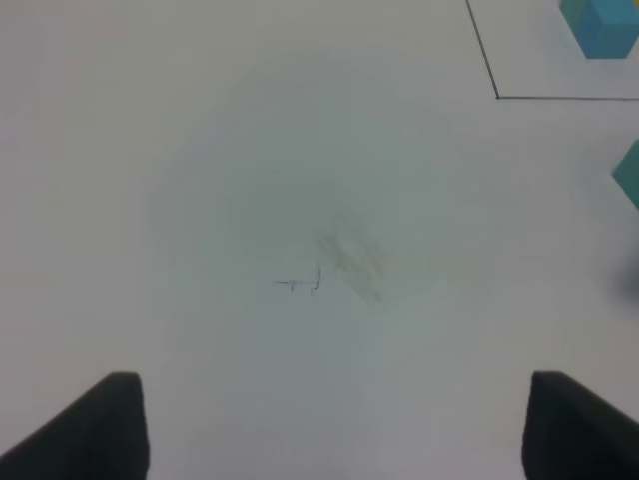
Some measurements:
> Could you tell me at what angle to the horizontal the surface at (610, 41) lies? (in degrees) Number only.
87
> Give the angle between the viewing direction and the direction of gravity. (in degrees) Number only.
34
